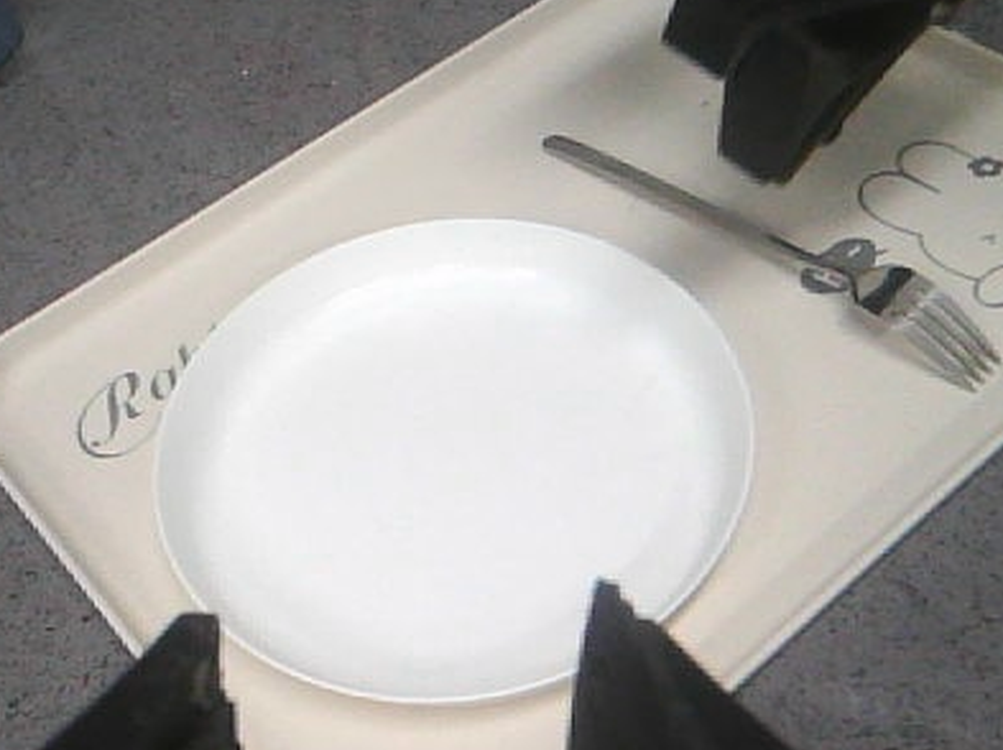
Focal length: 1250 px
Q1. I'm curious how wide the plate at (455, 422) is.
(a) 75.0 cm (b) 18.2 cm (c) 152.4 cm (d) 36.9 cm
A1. b

